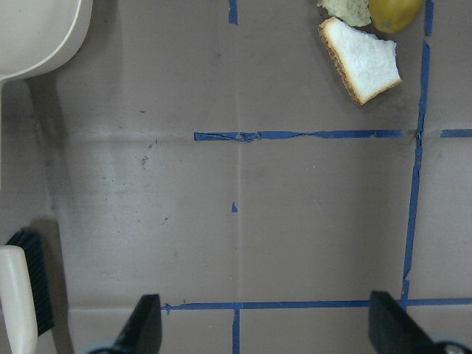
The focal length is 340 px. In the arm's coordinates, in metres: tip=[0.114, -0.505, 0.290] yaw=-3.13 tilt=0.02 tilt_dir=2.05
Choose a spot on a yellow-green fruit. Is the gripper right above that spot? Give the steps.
Yellow-green fruit: pixel (392, 15)
Where the gripper would land: (245, 192)
Offset right in the picture ≈ 0.161 m
Offset up in the picture ≈ 0.199 m
Picture right, in the arm's axes = (cos(yaw), sin(yaw)) = (cos(-3.13), sin(-3.13)) = (-1.000, -0.012)
Picture up, in the arm's axes = (-sin(yaw), cos(yaw)) = (0.012, -1.000)
Move = offset right × picture right + offset up × picture up = 0.161 × (-1.000, -0.012) + 0.199 × (0.012, -1.000) = (-0.159, -0.201) m
Target = tip + move = (0.114, -0.505) + (-0.159, -0.201) = (-0.045, -0.706) m
Distance to move = √((-0.159)² + (-0.201)²) = 0.256 m
Lined up (within 0.02 m)? 0.256 ≥ 0.02, so no
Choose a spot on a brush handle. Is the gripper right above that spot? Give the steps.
Brush handle: pixel (15, 285)
Where the gripper would land: (245, 192)
Offset right in the picture ≈ -0.285 m
Offset up in the picture ≈ -0.102 m
Picture right, in the arm's axes = (cos(yaw), sin(yaw)) = (cos(-3.13), sin(-3.13)) = (-1.000, -0.012)
Picture up, in the arm's axes = (-sin(yaw), cos(yaw)) = (0.012, -1.000)
Move = offset right × picture right + offset up × picture up = -0.285 × (-1.000, -0.012) + (-0.102) × (0.012, -1.000) = (0.284, 0.105) m
Target = tip + move = (0.114, -0.505) + (0.284, 0.105) = (0.398, -0.400) m
Distance to move = √(0.284² + 0.105²) = 0.303 m
Lined up (within 0.02 m)? 0.303 ≥ 0.02, so no
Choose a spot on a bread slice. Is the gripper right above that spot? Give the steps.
Bread slice: pixel (363, 57)
Where the gripper would land: (245, 192)
Offset right in the picture ≈ 0.144 m
Offset up in the picture ≈ 0.163 m
Picture right, in the arm's axes = (cos(yaw), sin(yaw)) = (cos(-3.13), sin(-3.13)) = (-1.000, -0.012)
Picture up, in the arm's axes = (-sin(yaw), cos(yaw)) = (0.012, -1.000)
Move = offset right × picture right + offset up × picture up = 0.144 × (-1.000, -0.012) + 0.163 × (0.012, -1.000) = (-0.142, -0.165) m
Target = tip + move = (0.114, -0.505) + (-0.142, -0.165) = (-0.028, -0.670) m
Distance to move = √((-0.142)² + (-0.165)²) = 0.218 m
Lined up (within 0.02 m)? 0.218 ≥ 0.02, so no
